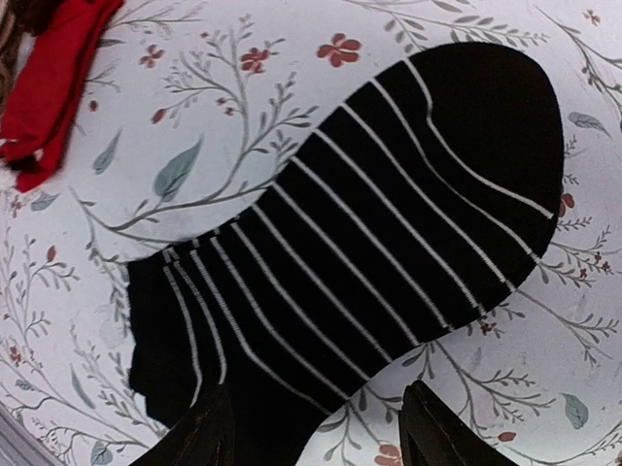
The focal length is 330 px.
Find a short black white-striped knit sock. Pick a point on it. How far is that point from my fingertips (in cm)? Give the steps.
Where the fingertips would meet: pixel (316, 399), depth ~ 9.3 cm
Short black white-striped knit sock: pixel (409, 216), depth ~ 10.4 cm
Forward = object depth - fingertip depth = 10.4 - 9.3 = 1.1 cm
Right of the fingertips ~ 3.0 cm
Down from the fingertips ~ -5.7 cm
Straight-line distance = sqrt(forward**2 + right**2 + down**2) = sqrt(1.1**2 + 3.0**2 + (-5.7)**2) = 6.5 cm
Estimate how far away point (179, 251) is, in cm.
12.6
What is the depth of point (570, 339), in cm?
10.1
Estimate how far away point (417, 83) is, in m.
0.10
